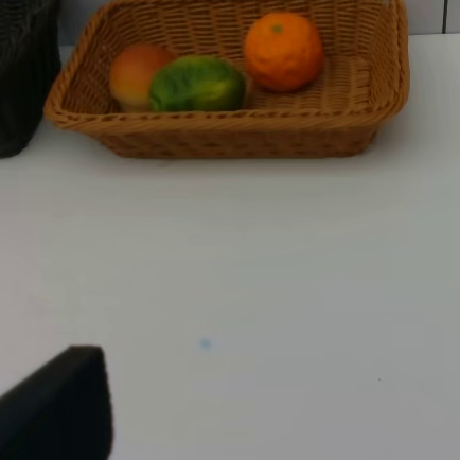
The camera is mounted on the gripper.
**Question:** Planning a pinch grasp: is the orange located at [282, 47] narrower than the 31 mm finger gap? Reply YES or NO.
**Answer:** NO

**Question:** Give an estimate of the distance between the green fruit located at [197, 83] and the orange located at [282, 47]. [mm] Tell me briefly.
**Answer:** Roughly 83 mm in a straight line.

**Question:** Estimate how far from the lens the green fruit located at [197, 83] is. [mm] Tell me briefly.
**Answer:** Maybe 526 mm.

